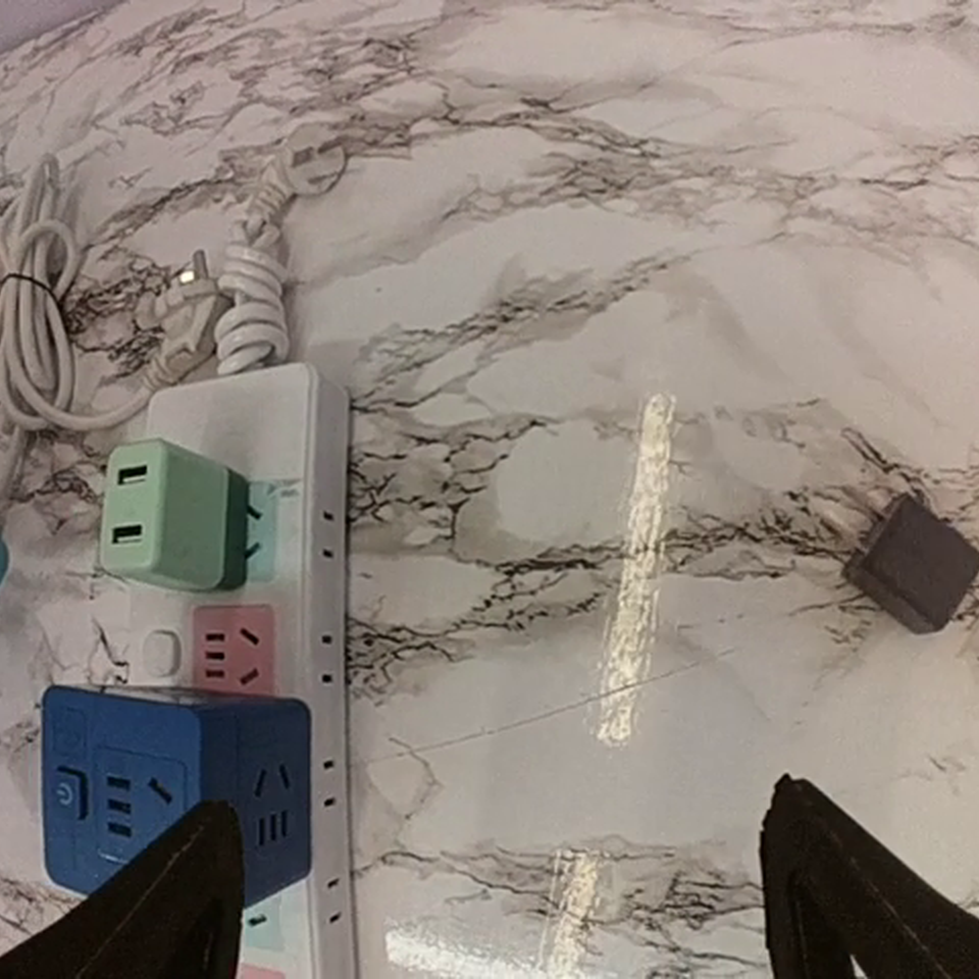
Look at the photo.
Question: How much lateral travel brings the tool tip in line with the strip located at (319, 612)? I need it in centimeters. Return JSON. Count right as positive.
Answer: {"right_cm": -5.6}

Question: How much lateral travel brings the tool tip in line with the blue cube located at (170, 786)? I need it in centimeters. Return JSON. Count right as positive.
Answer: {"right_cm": -7.9}

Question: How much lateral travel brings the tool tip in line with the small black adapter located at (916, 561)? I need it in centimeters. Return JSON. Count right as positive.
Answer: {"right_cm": 12.2}

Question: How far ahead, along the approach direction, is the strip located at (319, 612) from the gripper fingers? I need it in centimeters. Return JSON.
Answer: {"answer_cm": 12.1}

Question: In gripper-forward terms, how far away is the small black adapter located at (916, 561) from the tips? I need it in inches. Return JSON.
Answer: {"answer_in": 3.4}

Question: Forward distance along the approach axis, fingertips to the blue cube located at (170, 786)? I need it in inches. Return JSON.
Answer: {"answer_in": 1.6}

